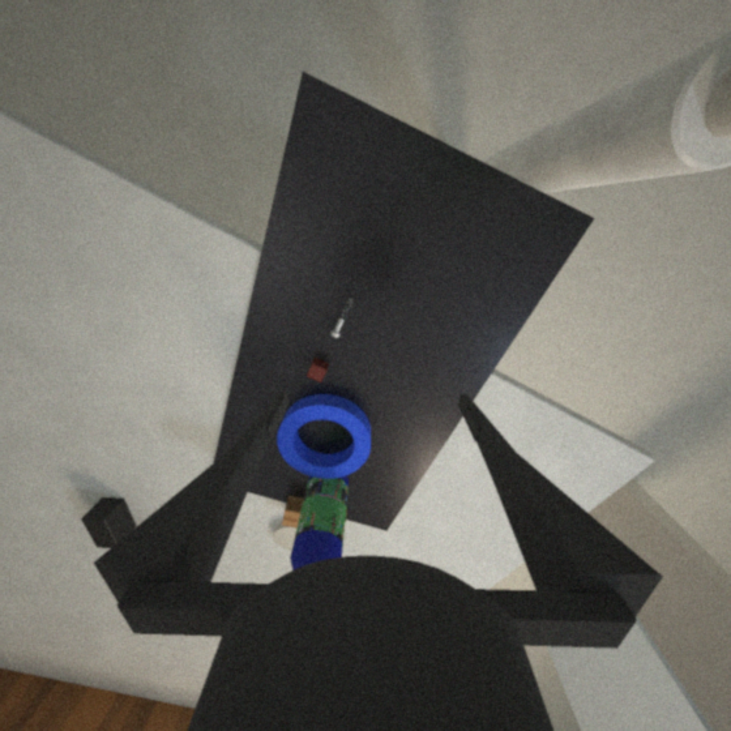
which is deeper the box seen at (108,521) or the bottle seen at (320,521)
Answer in a sentence.
The box is deeper.
which is deeper the cube seen at (317,370) or point (111,464)
Answer in a sentence.
Point (111,464) is deeper.
which is deeper the cap seen at (285,535) or the bolt seen at (341,320)
Answer in a sentence.
The cap is deeper.
which is deeper point (286,321) or point (699,38)
Answer in a sentence.
Point (699,38) is deeper.
